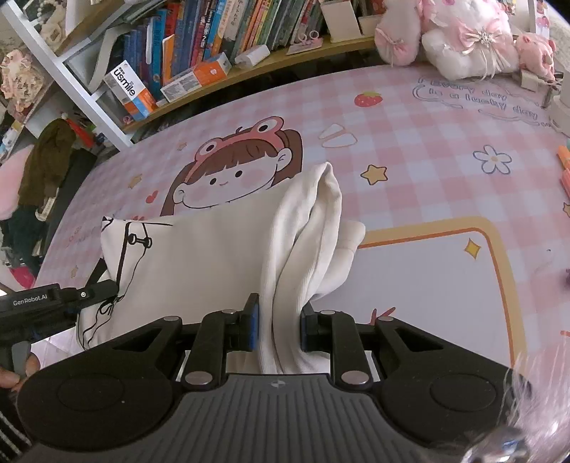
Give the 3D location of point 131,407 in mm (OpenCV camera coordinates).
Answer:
(-30, 36, 41)

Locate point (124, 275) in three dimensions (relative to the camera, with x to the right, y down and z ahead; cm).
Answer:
(-15.1, 3.9, 23.4)

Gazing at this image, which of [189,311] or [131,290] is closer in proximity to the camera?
[189,311]

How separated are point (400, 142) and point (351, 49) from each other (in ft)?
0.773

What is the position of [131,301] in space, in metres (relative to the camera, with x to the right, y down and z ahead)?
(-0.131, 0.059, 0.212)

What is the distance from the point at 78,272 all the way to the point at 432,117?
0.565 metres

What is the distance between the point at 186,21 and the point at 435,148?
0.497 metres

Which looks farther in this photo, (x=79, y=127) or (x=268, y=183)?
(x=79, y=127)

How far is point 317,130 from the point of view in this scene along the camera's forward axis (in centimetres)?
29.5

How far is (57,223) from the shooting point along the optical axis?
0.550 m

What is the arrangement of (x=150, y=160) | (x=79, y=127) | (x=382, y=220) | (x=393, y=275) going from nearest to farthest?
(x=393, y=275) < (x=382, y=220) < (x=150, y=160) < (x=79, y=127)

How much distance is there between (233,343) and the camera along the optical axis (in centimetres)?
9.3

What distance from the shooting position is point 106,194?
1.531 feet

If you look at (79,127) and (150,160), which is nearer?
(150,160)

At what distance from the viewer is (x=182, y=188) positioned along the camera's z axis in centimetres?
34.1

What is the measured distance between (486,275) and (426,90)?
0.835ft

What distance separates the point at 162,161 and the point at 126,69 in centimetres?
26.0

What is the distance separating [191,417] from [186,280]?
0.521ft

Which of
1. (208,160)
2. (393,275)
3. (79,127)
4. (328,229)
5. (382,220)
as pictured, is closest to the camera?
(328,229)

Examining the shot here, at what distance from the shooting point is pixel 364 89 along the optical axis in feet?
1.022

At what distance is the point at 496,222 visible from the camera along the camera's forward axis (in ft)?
0.514

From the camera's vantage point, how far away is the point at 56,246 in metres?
0.480

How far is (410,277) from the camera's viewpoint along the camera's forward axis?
169 millimetres
